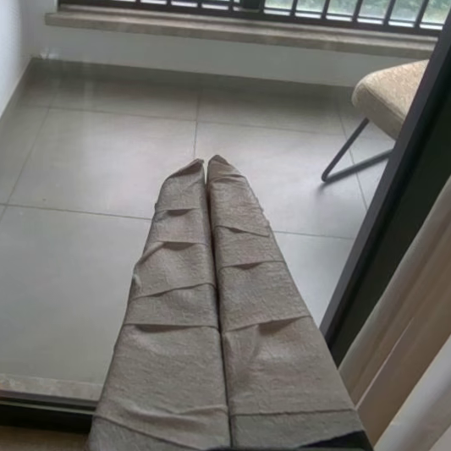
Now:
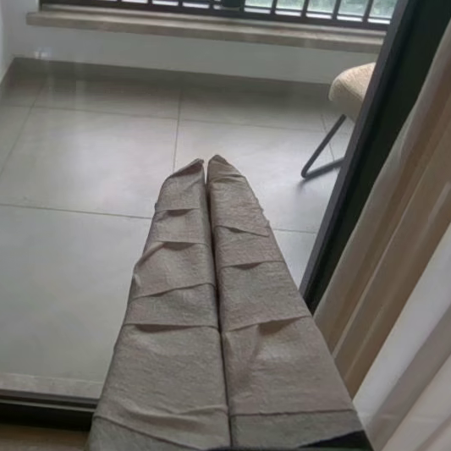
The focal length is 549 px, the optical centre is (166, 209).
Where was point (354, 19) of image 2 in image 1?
[374, 22]
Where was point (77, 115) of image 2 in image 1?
[95, 116]
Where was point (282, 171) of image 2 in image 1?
[302, 174]
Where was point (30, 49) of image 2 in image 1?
[47, 50]
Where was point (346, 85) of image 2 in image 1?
[370, 89]
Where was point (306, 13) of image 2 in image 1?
[326, 15]
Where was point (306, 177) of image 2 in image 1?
[326, 181]
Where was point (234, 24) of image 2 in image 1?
[254, 26]
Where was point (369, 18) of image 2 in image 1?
[390, 20]
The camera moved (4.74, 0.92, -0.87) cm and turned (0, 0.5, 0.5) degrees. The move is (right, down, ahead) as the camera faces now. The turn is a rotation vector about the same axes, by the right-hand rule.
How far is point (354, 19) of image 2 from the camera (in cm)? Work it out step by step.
Same point in image 1: (374, 22)
Lens distortion: small
Corrected for the turn = (374, 22) rotated by (0, -0.5, -0.5) degrees = (367, 21)
Shift in x = 367 - 354 = 13 px
Pixels from centre = 367 - 166 = 201 px
Depth = (focal length × move right - pixels from centre × move ahead) / shift = (549 × 4.74 - 201 × (-0.87)) / 13 = (2602.26 - (-174.87)) / 13 = 2777.13 / 13 = 213.6 cm
